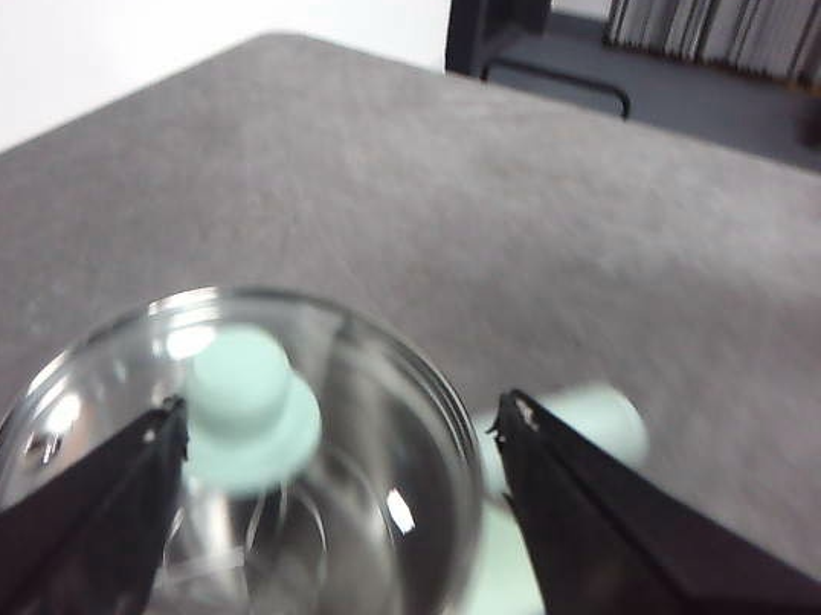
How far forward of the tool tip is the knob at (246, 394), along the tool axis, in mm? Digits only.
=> 71
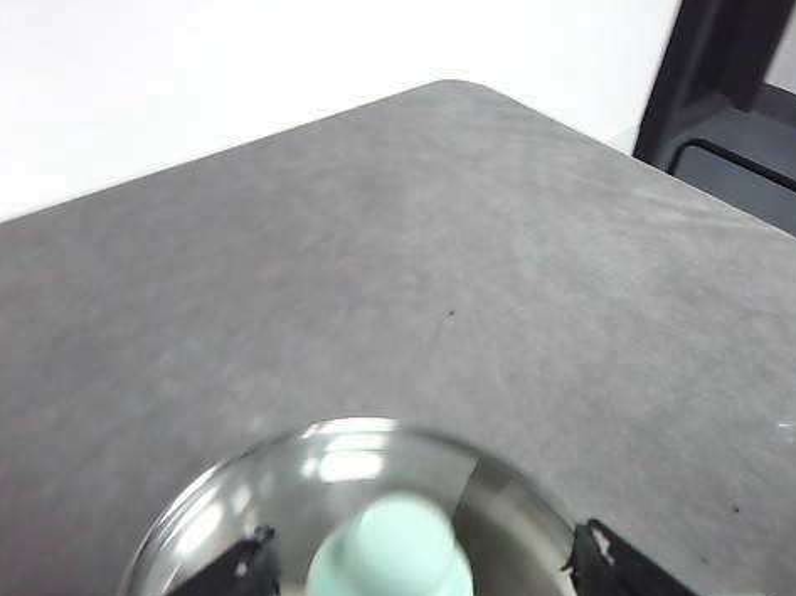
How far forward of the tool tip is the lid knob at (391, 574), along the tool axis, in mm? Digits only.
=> 71
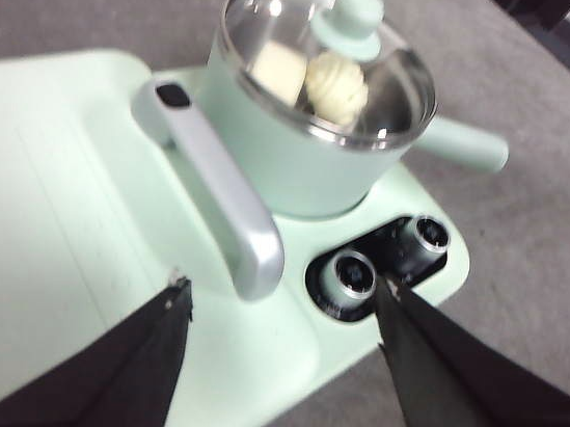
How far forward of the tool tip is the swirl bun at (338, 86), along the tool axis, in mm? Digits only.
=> 221
